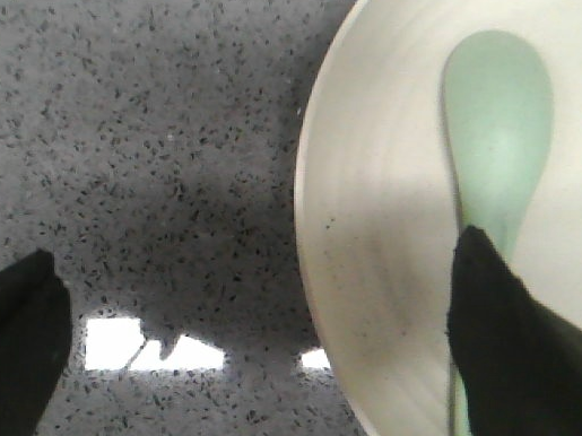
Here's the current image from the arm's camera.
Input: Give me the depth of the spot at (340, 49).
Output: 16.2 cm from the camera.
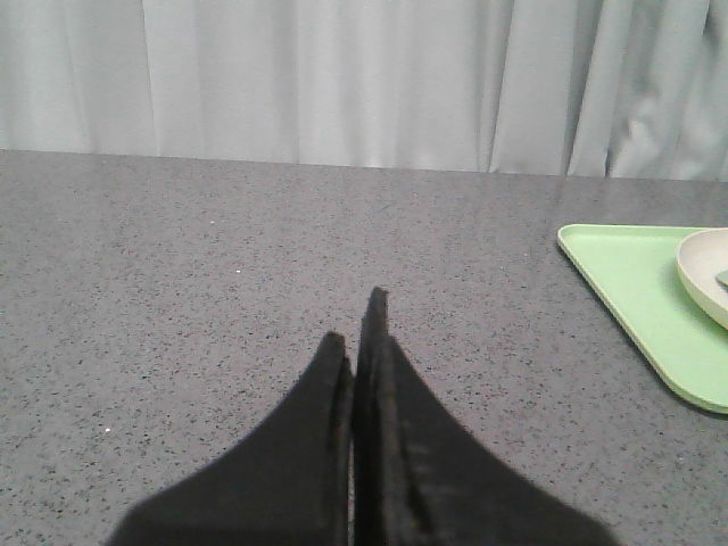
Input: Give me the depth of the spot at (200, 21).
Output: 65.8 cm from the camera.
